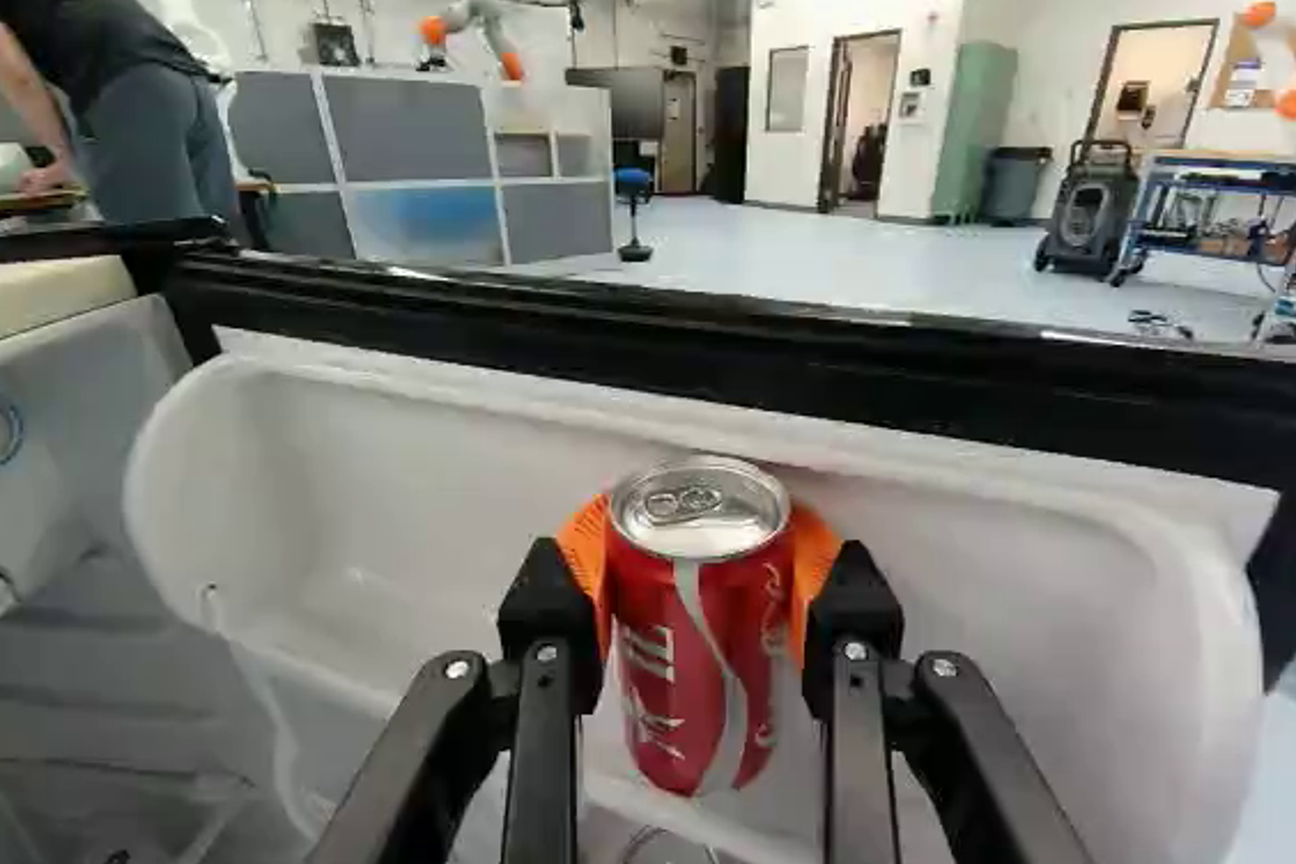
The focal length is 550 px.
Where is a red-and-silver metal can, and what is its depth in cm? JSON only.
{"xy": [699, 656], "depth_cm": 15.7}
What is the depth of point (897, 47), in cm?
633.5
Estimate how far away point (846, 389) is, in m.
0.17
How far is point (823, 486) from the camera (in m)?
0.19
